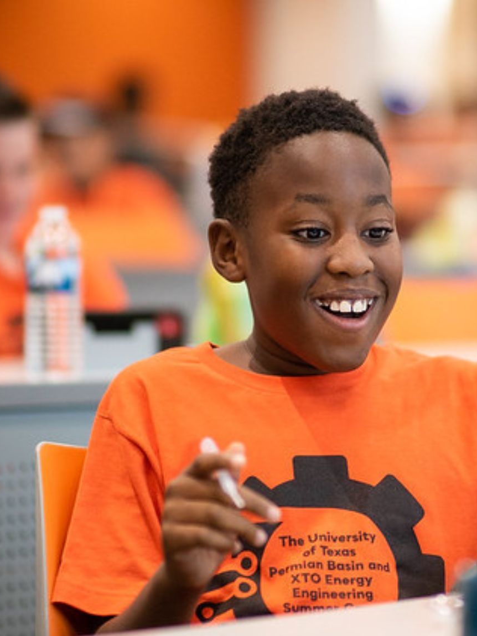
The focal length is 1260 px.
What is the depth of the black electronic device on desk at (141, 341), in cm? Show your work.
Endpoints: (84, 343), (187, 335)
Physical size: about 21.0 cm
Size in pixels = sqrt((187 - 84)^2 + (343 - 335)^2) = 103 px
Depth = focal length * physical size / size in pixels = 1260 * 21.0 / 103 = 256.9 cm
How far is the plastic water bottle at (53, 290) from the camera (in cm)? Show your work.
Endpoints: (54, 205), (53, 373)
Physical size: about 32.4 cm
Size in pixels = sqrt((54 - 53)^2 + (373 - 205)^2) = 168 px
Depth = focal length * physical size / size in pixels = 1260 * 32.4 / 168 = 243.0 cm
